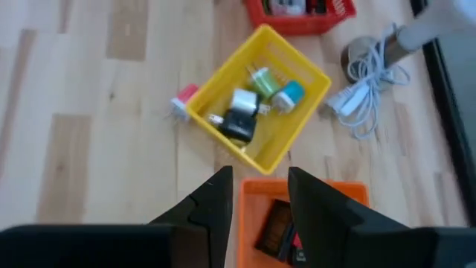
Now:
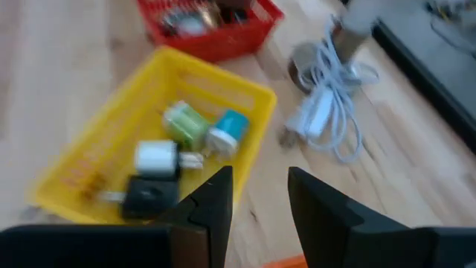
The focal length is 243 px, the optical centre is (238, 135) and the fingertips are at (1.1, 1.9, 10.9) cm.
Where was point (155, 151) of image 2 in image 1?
[244, 98]
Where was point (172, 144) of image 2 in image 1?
[255, 96]
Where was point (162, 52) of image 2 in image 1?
[263, 29]
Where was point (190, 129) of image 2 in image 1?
[266, 87]
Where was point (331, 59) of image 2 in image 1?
[377, 63]
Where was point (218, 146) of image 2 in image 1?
[280, 104]
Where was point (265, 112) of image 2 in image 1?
[320, 92]
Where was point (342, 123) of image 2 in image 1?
[367, 112]
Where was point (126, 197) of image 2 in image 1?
[223, 121]
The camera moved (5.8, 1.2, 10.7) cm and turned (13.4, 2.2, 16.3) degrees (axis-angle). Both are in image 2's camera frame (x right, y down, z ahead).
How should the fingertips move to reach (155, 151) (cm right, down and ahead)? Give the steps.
Same point in image 1: (244, 98)
Lens distortion: small
With the camera's turn undone = (244, 98) rotated by (-13.4, -2.2, -16.3) degrees = (232, 156)
Disparity in x = 232 − 155 = 77 px
Pixels from centre = 232 − 238 = -6 px
Depth = (focal length × move right − pixels from centre × move ahead) ÷ disparity = (243 × 5.8 − (-6) × 10.7) ÷ 77 = (1409.4 − (-64.2)) ÷ 77 = 1473.6 ÷ 77 = 19.1 cm
Right of the camera = (x − centre x) × depth ÷ focal length = (155 − 238) × 19.1 ÷ 243 = -6.5 cm
Down from the camera = (y − centre y) × depth ÷ focal length = (151 − 135) × 19.1 ÷ 243 = 1.3 cm
Offset = (right, down, depth) − fingertips = (-6.5, 1.3, 19.1) − (1.1, 1.9, 10.9) = (-7.6, -0.6, 8.2) cm
Between the fingers? no
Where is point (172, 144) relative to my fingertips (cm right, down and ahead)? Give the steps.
Same point in image 1: (255, 96)
Lens distortion: small
With the camera's turn undone = (255, 96) rotated by (-13.4, -2.2, -16.3) degrees = (242, 151)
Disparity in x = 242 − 172 = 70 px
Pixels from centre = 242 − 238 = 4 px
Depth = (focal length × move right − pixels from centre × move ahead) ÷ disparity = (243 × 5.8 − 4 × 10.7) ÷ 70 = (1409.4 − 42.8) ÷ 70 = 1366.6 ÷ 70 = 19.5 cm
Right of the camera = (x − centre x) × depth ÷ focal length = (172 − 238) × 19.5 ÷ 243 = -5.3 cm
Down from the camera = (y − centre y) × depth ÷ focal length = (144 − 135) × 19.5 ÷ 243 = 0.7 cm
Offset = (right, down, depth) − fingertips = (-5.3, 0.7, 19.5) − (1.1, 1.9, 10.9) = (-6.4, -1.2, 8.6) cm
Between the fingers? no
